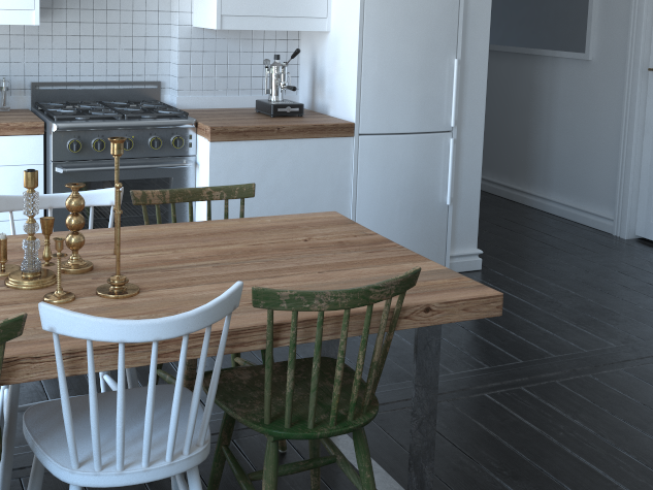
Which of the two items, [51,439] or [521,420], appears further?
[521,420]

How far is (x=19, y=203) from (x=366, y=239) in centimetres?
116

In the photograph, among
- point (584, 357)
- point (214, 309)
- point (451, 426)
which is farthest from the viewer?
point (584, 357)

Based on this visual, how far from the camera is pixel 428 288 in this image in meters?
2.55

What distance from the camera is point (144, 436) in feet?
6.80

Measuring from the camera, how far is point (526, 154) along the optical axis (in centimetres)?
695

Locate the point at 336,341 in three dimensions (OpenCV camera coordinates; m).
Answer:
(0.03, 0.33, 3.22)

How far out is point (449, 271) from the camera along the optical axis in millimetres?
2715

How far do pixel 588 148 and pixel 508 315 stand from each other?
226cm

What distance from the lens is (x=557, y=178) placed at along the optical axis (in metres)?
6.67

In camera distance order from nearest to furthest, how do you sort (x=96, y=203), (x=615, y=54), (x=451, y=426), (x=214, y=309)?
(x=214, y=309) < (x=96, y=203) < (x=451, y=426) < (x=615, y=54)

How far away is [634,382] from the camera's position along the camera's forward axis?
384 centimetres

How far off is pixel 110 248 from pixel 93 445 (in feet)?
2.89

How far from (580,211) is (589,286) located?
1.53m

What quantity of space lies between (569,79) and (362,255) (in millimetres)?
4102

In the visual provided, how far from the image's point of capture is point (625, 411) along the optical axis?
3.57 metres

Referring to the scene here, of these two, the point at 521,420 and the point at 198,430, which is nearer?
the point at 198,430

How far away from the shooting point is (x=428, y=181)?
4883 mm

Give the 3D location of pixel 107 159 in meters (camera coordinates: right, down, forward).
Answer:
(-1.05, -0.41, 4.30)

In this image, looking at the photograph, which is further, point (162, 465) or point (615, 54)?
point (615, 54)

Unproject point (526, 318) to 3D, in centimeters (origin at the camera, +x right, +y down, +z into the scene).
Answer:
(97, 35, 453)

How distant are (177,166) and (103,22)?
3.29 ft

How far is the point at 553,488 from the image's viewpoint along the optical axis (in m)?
3.01
